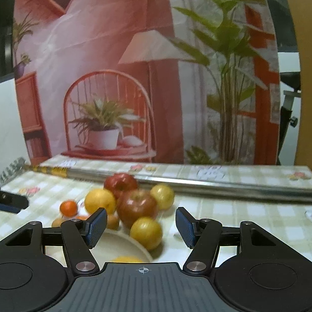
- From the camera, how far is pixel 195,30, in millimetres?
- Close to 572 millimetres.
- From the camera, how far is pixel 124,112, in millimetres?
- 737 millimetres or so.
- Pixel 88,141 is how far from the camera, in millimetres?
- It's about 815 millimetres away.
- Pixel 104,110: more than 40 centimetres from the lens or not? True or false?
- True.
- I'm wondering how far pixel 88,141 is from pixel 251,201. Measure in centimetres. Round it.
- approx 71 centimetres
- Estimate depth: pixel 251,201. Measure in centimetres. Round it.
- Close to 33 centimetres.
